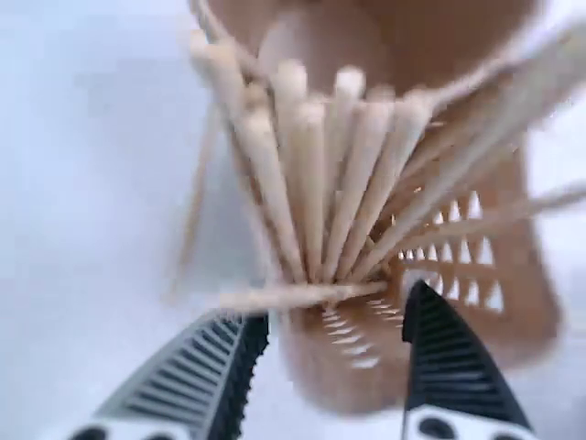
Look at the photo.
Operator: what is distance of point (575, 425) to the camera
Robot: 0.245 metres.
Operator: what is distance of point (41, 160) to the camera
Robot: 0.286 metres.
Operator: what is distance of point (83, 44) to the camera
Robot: 0.280 metres.
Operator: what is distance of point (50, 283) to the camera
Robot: 0.288 metres.
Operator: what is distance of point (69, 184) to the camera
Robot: 0.285 metres.
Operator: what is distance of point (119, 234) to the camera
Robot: 0.282 metres.
